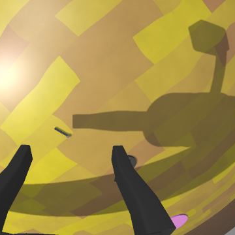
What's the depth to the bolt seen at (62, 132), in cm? 18.6 centimeters
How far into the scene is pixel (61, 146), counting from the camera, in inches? 7.8 inches
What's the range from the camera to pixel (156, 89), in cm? 19.0 centimeters
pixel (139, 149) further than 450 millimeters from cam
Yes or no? no
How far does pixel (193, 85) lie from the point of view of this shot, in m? 0.197 meters
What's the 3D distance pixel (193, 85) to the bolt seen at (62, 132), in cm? 18.0 centimeters
